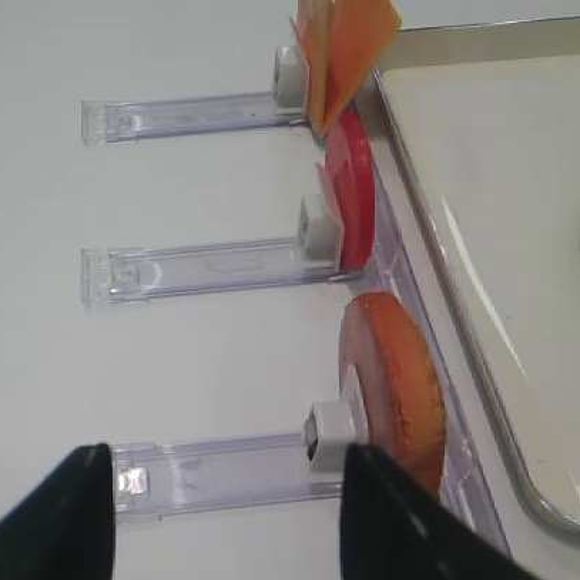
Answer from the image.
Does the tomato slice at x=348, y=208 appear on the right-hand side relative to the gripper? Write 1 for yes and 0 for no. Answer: 1
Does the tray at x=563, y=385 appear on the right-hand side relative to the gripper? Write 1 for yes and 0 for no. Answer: 1
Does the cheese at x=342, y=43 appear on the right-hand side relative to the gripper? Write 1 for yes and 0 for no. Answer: 1
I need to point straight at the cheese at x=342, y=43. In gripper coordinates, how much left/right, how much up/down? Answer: Aligning the claw with the cheese at x=342, y=43 in the gripper's own frame takes 7.4 cm to the right and 6.6 cm up.
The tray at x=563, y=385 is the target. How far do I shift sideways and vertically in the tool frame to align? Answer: Aligning the claw with the tray at x=563, y=385 in gripper coordinates takes 17.3 cm to the right and 9.5 cm down.
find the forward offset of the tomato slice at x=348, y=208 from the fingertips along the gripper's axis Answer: Along the gripper's pointing direction, the tomato slice at x=348, y=208 lies ahead of the fingertips by 24.9 cm.
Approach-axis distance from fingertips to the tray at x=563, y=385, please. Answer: The fingertips would come level with the tray at x=563, y=385 after a forward move of 21.3 cm.
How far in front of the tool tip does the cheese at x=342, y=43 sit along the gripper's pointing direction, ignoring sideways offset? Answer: To be level with the cheese at x=342, y=43, the gripper must still advance 34.6 cm.
